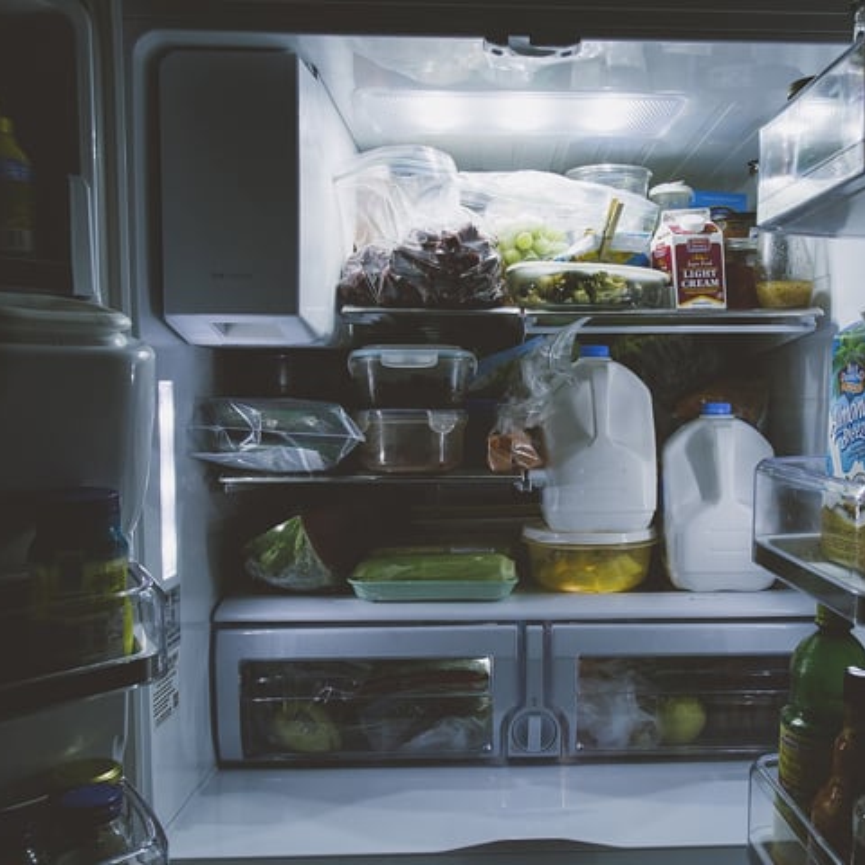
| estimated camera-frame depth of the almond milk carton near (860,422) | 775 millimetres |
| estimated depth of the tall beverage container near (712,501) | 1384 millimetres |
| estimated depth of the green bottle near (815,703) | 878 millimetres |
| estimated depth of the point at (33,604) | 680 millimetres |
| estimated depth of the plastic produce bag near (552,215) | 1414 millimetres |
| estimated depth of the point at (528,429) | 1395 millimetres |
